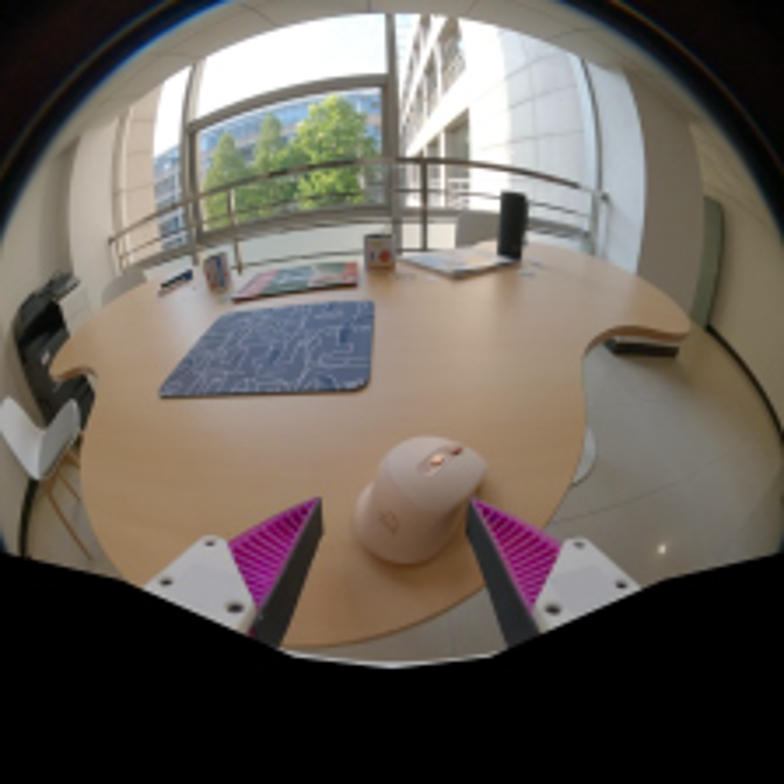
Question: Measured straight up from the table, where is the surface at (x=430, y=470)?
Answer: roughly 44 millimeters

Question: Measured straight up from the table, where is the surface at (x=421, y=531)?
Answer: roughly 29 millimeters

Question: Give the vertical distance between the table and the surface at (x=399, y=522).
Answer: roughly 32 millimeters

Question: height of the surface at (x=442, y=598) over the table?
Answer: roughly 0 millimeters

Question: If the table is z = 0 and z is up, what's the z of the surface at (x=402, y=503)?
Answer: roughly 39 millimeters

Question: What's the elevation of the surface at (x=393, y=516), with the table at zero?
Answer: roughly 33 millimeters

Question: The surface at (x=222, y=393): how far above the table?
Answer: roughly 0 millimeters

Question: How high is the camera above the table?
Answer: roughly 204 millimeters

